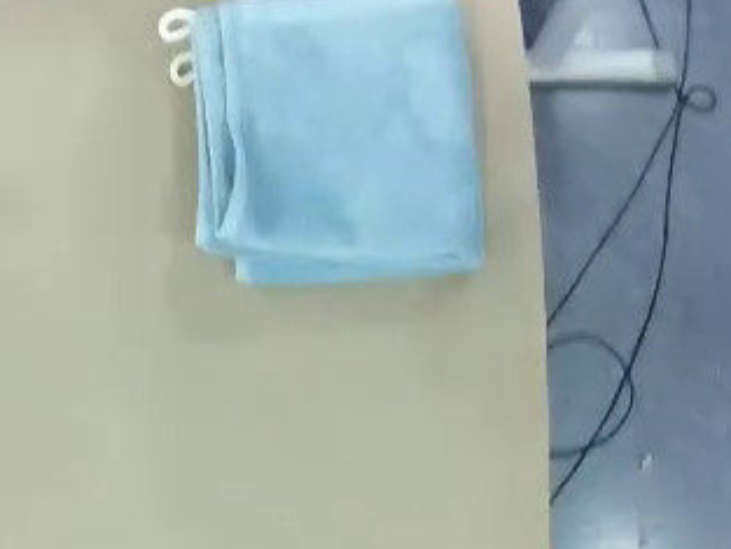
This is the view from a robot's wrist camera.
Input: How much distance separates the camera from the spot at (683,150)?
Output: I'd say 149.5 centimeters.
Input: Judging from the image, how far is the spot at (489,248) from the spot at (683,150)?
Output: About 108.6 centimeters.
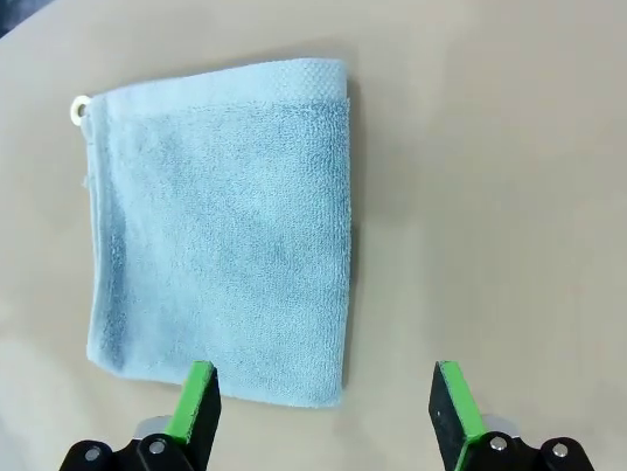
Input: How much distance separates the camera from the spot at (245,395)?
Output: I'd say 24.8 centimeters.
Input: Judging from the image, how far is the spot at (245,395) from the spot at (429,379)?
Output: About 11.2 centimeters.
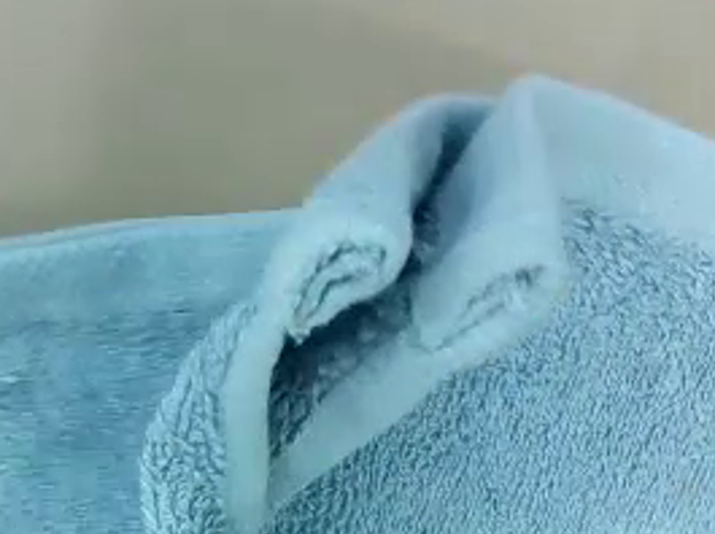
Input: How much distance separates the camera from the spot at (710,298)?
Output: I'd say 20.1 centimeters.
Input: Judging from the image, how far is the spot at (710,298) from the spot at (665,41)?
Output: About 6.3 centimeters.
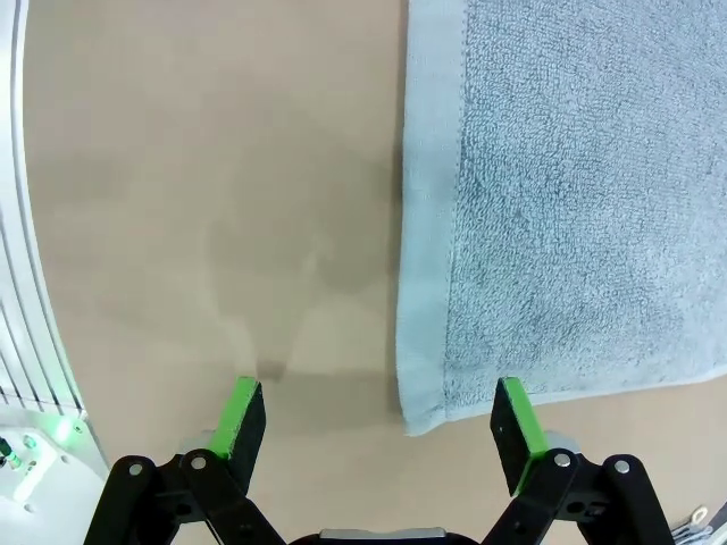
Input: How much distance separates the camera from the spot at (68,134)?
Output: I'd say 11.0 centimeters.
Input: Judging from the image, how far is the spot at (68,134) from the spot at (177,99)?
Output: About 4.5 centimeters.
